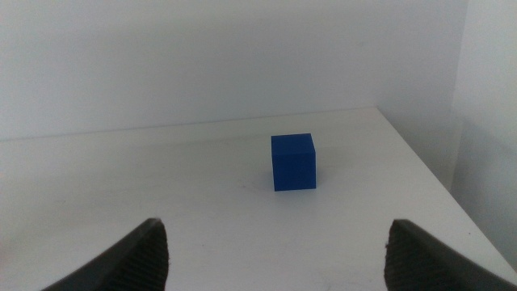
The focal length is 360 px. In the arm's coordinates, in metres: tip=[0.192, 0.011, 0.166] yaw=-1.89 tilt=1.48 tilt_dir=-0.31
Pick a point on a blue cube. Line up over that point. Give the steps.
Blue cube: at (292, 162)
Where the gripper would land: below the image
Gap right in the image ≈ 0.024 m
Gap up in the image ≈ 0.288 m
Image right, in the arm's axes = (cos(yaw), sin(yaw)) = (cos(-1.89), sin(-1.89)) = (-0.314, -0.949)
Image up, in the arm's axes = (-sin(yaw), cos(yaw)) = (0.949, -0.314)
Move = gap right * image right + gap up * image up = 0.024 * (-0.314, -0.949) + 0.288 * (0.949, -0.314) = (0.266, -0.113) m
New position = tip + move = (0.192, 0.011) + (0.266, -0.113) = (0.458, -0.102) m
Length of the move = sqrt(0.266^2 + (-0.113)^2) = 0.289 m
Lined up to begin with (within 0.02 m)? 0.289 >= 0.02, so no
